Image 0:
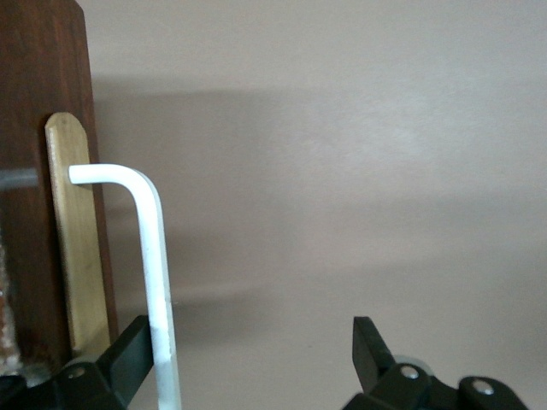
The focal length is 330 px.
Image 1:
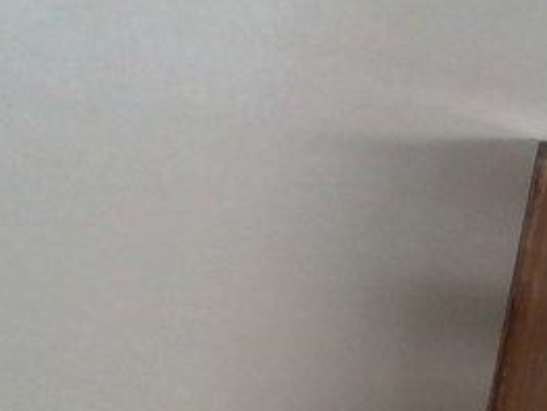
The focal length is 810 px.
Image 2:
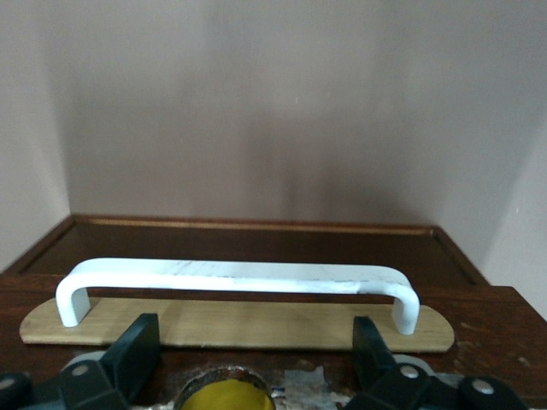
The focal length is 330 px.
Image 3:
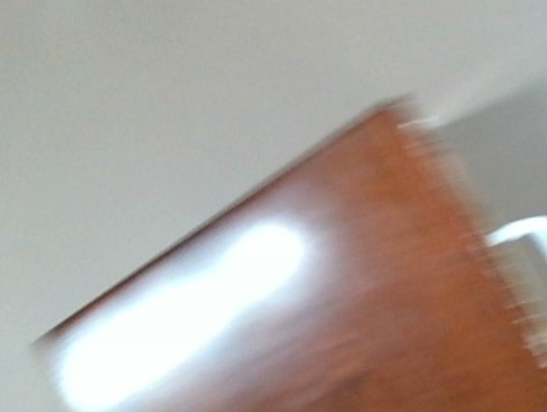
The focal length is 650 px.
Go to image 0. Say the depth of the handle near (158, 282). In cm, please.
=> 13.1 centimetres
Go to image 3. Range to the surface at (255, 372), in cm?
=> 35.9 centimetres
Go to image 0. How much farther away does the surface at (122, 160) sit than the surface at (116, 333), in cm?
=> 11.8 centimetres
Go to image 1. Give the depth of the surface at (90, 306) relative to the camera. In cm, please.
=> 61.9 centimetres
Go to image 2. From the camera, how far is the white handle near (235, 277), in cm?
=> 14.0 centimetres
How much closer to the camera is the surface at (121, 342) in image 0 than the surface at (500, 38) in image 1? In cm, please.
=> 43.3 centimetres
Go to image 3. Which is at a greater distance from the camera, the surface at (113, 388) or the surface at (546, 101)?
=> the surface at (546, 101)
